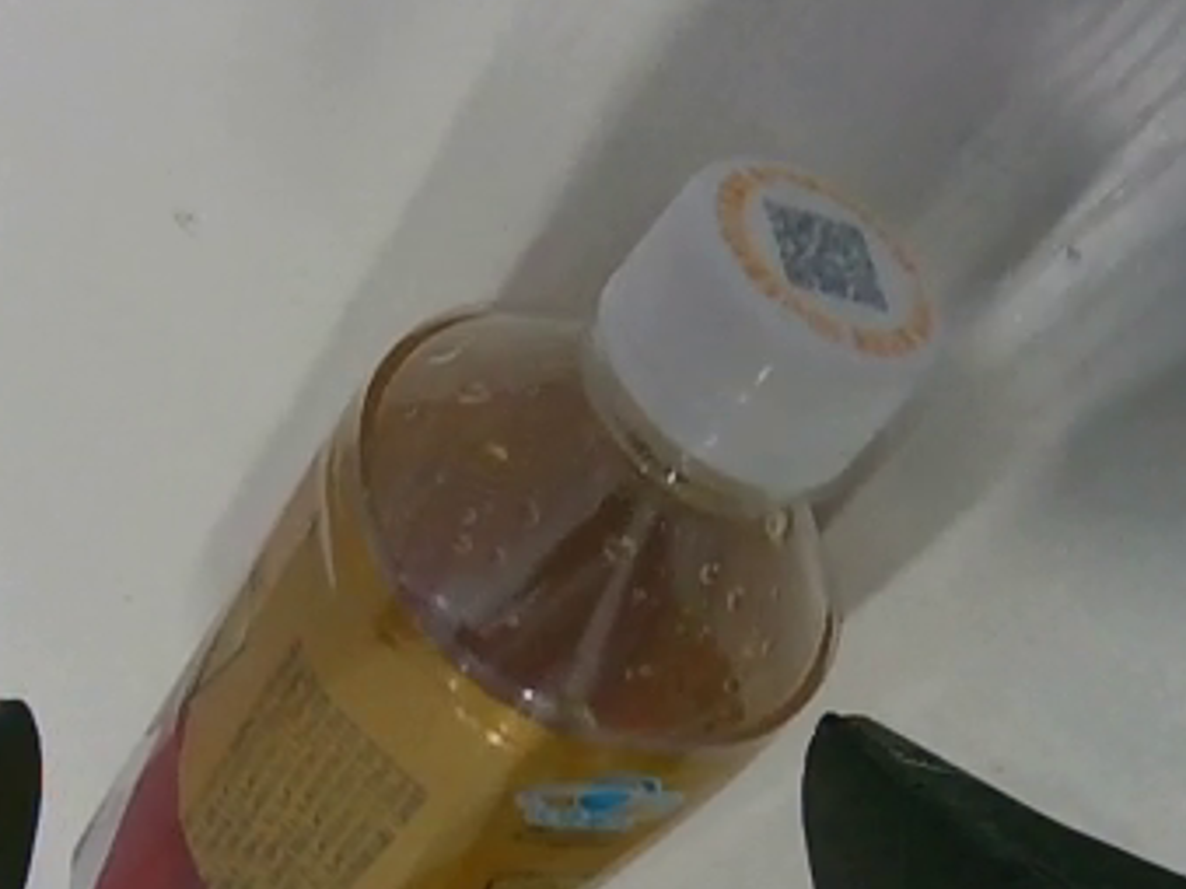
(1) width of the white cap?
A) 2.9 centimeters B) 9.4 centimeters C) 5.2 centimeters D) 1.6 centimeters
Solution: A
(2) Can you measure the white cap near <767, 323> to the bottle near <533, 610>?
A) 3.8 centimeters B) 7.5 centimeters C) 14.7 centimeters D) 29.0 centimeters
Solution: A
